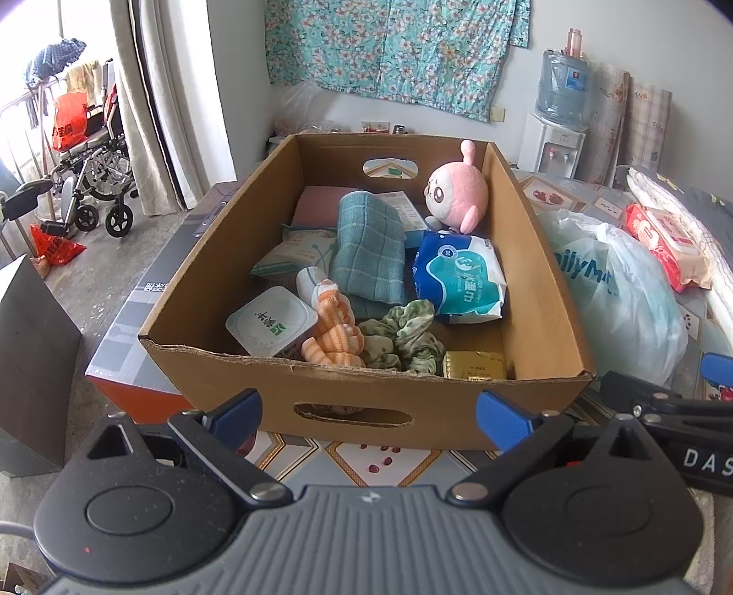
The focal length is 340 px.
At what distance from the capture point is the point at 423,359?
291 mm

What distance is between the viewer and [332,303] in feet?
0.89

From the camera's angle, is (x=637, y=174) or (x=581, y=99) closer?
(x=637, y=174)

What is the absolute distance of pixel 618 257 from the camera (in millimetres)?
267

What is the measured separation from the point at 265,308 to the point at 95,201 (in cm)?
203.2

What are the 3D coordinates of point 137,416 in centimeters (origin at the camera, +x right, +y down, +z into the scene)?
(-33.7, 14.9, 39.7)

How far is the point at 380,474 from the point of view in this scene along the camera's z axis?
9.60 inches

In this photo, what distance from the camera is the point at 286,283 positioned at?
0.33m

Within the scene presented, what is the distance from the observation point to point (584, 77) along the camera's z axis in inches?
44.51

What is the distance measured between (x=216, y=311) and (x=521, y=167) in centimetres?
194.6

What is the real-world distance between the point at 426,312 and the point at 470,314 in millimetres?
44

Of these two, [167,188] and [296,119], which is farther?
[296,119]

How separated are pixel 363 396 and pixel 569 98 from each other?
181.1cm

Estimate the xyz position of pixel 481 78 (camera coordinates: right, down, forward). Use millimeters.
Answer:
(585, -1235, 1428)

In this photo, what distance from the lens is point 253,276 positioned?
1.119 feet

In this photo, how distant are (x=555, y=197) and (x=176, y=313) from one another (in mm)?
631

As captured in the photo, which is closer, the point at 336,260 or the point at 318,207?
the point at 336,260

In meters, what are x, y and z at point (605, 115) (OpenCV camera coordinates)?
(1.275, -1.070, 1.292)

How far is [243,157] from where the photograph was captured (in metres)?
1.44

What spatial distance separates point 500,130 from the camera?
165.1cm

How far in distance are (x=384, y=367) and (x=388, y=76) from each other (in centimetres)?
177.2

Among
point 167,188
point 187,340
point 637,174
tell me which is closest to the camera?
point 187,340

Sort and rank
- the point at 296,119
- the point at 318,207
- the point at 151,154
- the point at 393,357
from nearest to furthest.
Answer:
the point at 393,357 < the point at 318,207 < the point at 151,154 < the point at 296,119
